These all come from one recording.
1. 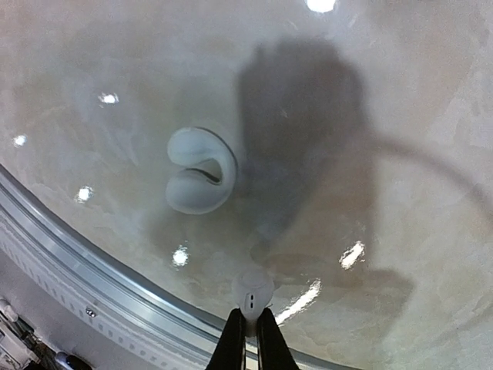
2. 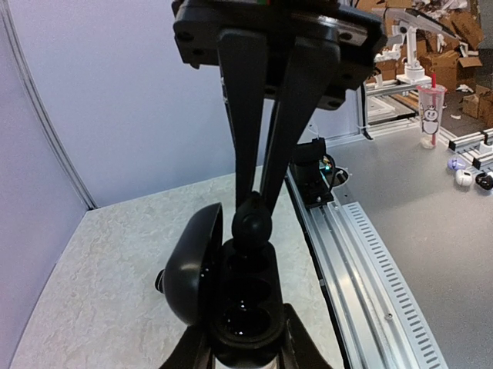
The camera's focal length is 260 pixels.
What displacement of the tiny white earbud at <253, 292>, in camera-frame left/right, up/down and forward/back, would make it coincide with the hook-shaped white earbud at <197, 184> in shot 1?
left by 0.7 inches, up by 1.5 inches and back by 0.2 inches
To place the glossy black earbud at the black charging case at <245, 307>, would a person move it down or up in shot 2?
down
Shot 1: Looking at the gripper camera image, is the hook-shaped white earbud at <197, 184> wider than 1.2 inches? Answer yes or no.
no
